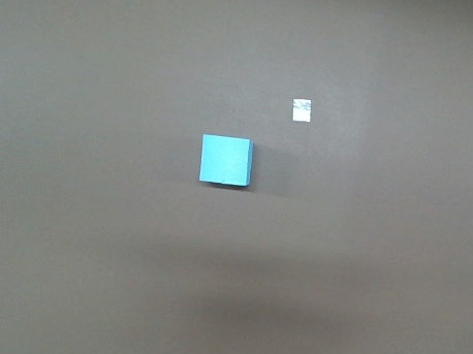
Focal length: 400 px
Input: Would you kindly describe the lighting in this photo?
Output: The lighting is dim and uneven, with soft shadows toward the bottom.
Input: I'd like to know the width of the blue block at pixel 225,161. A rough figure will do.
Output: 69 mm
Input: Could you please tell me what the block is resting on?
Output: A plain grey-brown surface
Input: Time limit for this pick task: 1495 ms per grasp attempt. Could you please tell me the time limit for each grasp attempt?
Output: 1495 ms
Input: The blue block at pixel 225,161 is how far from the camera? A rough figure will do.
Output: 540 mm
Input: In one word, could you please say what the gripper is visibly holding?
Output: Nothing
